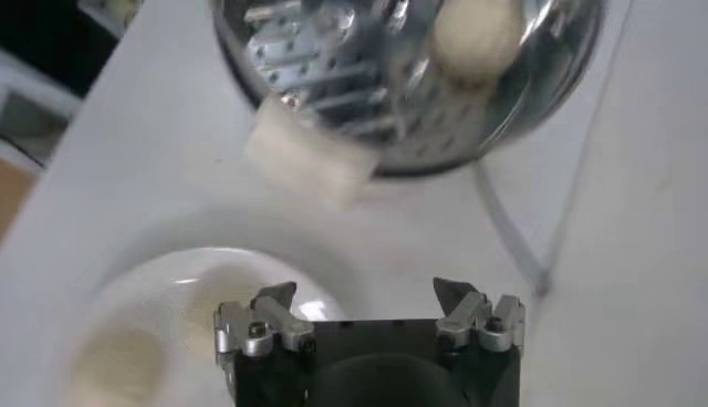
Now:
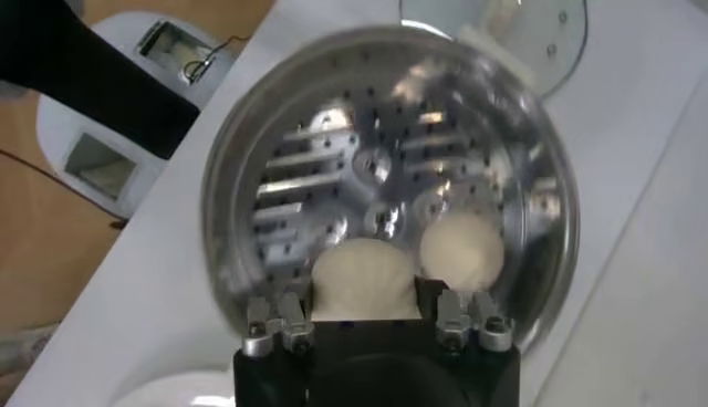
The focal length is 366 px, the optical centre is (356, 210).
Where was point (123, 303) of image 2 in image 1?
[90, 192]
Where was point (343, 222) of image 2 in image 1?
[350, 13]
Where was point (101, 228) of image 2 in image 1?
hidden
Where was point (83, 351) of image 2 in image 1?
[45, 252]
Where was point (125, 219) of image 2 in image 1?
hidden
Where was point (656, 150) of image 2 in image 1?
[626, 0]
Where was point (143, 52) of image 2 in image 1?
out of view
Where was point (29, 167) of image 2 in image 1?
out of view
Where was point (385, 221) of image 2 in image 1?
[394, 13]
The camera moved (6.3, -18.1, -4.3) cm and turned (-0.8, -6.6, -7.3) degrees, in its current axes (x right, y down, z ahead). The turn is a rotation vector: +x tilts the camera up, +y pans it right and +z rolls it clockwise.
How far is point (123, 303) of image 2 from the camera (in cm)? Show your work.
Match in image 1: (90, 192)
Lens distortion: small
With the camera's turn undone = (90, 192) rotated by (0.8, 6.6, 7.3) degrees = (154, 160)
Shift in y = 160 - 303 = -143 px
Pixels from centre = 160 - 210 = -50 px
Depth = (focal length * move down - pixels from centre * move ahead) / shift = (366 * (-18.1) - (-50) * (-4.3)) / (-143) = (-6624.6 - 215) / (-143) = -6839.6 / (-143) = 47.8 cm
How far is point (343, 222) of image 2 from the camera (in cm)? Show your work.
Match in image 1: (350, 13)
Lens distortion: small
With the camera's turn undone = (350, 13) rotated by (0.8, 6.6, 7.3) degrees = (418, 8)
Shift in y = 8 - 222 = -214 px
Pixels from centre = 8 - 210 = -202 px
Depth = (focal length * move down - pixels from centre * move ahead) / shift = (366 * (-18.1) - (-202) * (-4.3)) / (-214) = (-6624.6 - 868.6) / (-214) = -7493.2 / (-214) = 35.0 cm
